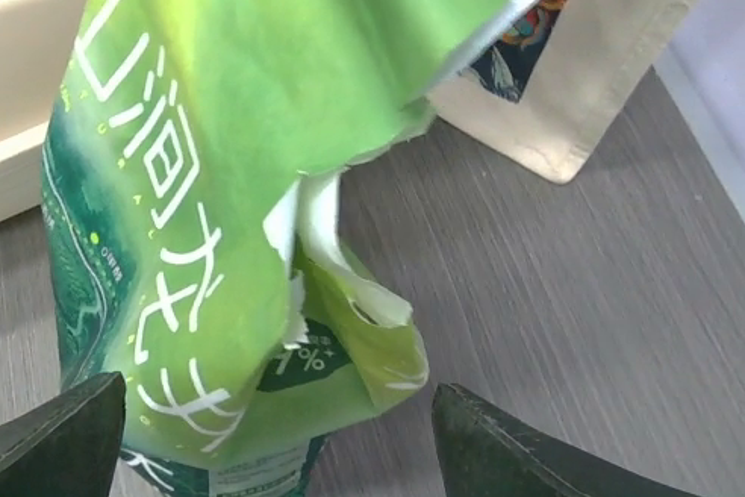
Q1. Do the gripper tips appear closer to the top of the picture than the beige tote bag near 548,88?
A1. no

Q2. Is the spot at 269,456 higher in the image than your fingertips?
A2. no

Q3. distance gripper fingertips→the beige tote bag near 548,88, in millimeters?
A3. about 316mm

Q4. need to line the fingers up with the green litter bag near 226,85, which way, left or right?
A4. left

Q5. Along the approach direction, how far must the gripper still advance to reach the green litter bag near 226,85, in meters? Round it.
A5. about 0.07m

